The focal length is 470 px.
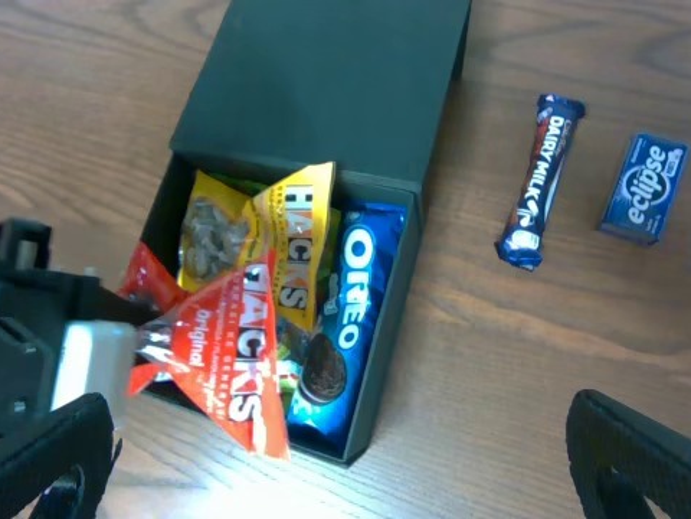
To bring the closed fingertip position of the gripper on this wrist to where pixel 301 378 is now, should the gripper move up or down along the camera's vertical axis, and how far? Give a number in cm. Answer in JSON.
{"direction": "down", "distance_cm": 4.6}

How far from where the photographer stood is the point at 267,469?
36.5cm

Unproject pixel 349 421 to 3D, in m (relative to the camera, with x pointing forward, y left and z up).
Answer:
(0.315, -0.002, -0.109)

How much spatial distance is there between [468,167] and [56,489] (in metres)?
0.370

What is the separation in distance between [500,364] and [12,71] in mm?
620

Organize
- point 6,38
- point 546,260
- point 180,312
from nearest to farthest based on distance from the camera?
point 180,312 → point 546,260 → point 6,38

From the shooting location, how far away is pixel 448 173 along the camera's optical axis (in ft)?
1.308

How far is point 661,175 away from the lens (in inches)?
13.48

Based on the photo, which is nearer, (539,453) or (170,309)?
(170,309)

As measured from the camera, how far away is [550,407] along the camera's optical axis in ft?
1.111

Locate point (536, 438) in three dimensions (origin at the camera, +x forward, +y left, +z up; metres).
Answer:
(0.335, -0.136, -0.128)

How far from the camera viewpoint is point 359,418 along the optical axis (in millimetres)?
287

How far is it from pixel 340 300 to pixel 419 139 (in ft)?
0.407

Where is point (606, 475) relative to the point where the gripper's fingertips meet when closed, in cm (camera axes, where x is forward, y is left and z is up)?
(-1.4, -4.8, -0.3)

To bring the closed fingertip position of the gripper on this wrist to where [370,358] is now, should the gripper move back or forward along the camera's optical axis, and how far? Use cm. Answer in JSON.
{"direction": "forward", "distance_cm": 19.5}

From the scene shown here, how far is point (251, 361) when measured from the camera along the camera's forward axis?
0.813ft

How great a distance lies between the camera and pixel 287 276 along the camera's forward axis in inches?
12.98

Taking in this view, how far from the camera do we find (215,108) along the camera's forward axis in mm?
363

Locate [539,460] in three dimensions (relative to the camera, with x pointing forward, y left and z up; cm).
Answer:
(33.2, -13.6, -14.1)

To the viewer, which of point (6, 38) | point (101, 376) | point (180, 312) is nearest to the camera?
point (101, 376)

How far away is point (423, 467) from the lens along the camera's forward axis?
0.345 m

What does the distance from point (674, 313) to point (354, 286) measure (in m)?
0.231

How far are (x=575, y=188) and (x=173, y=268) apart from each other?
32.9 cm

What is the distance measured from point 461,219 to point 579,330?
12.1 cm

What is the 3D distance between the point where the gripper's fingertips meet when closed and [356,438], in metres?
0.217

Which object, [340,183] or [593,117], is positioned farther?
[593,117]

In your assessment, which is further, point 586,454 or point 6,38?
point 6,38
